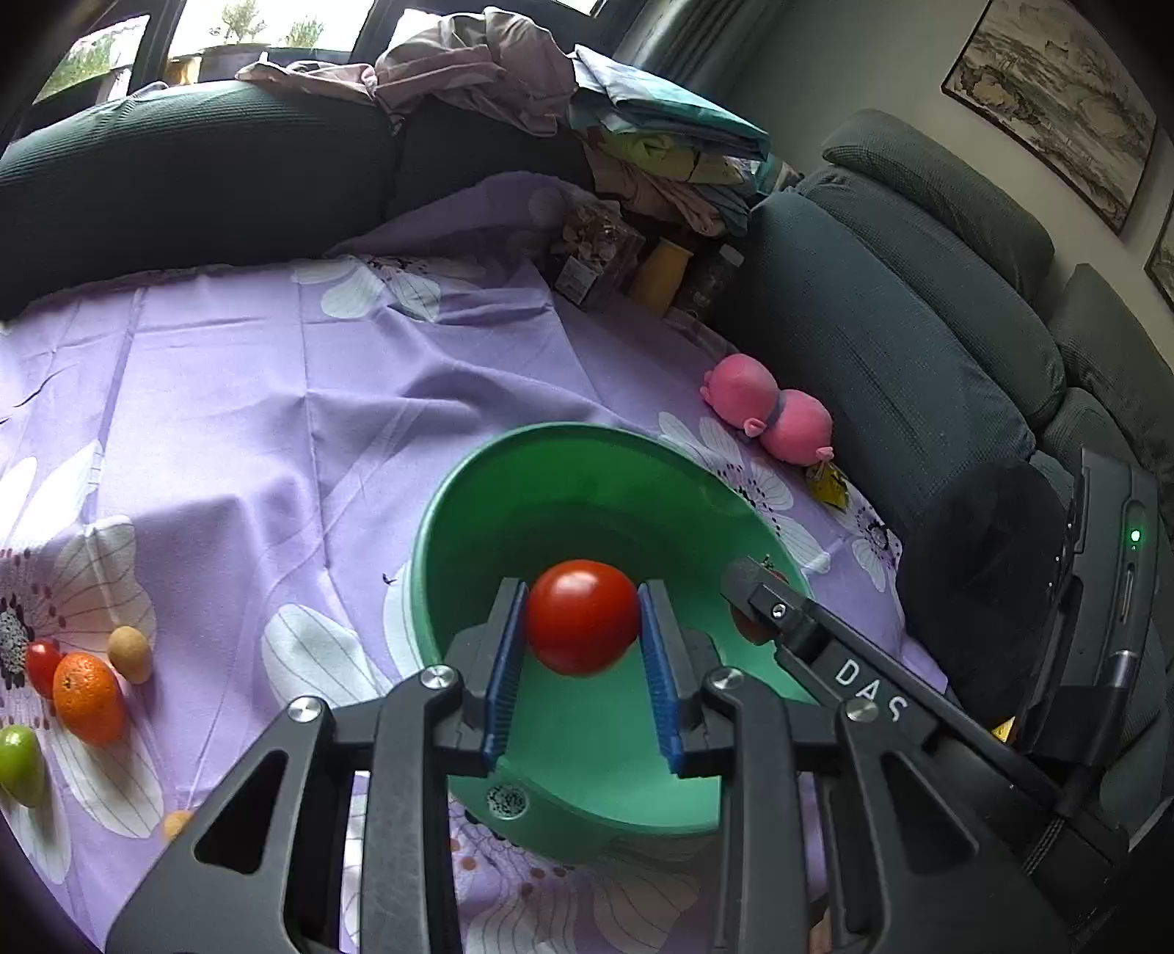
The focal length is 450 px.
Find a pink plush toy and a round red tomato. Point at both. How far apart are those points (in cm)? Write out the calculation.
Pink plush toy: at (767, 418), depth ~ 49.4 cm
Round red tomato: at (582, 616), depth ~ 10.5 cm
Gap across the image ~ 23.5 cm
Depth gap = 49.4 - 10.5 = 38.9 cm
Total distance = sqrt(gap across the image**2 + depth gap**2) = sqrt(23.5**2 + 38.9**2) = 45.4 cm
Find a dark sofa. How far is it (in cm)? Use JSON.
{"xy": [917, 352], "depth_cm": 53.1}
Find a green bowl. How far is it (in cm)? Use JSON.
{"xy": [558, 470], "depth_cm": 23.7}
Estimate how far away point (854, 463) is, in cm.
57.1
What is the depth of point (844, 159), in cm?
64.4
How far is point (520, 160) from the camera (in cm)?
46.2
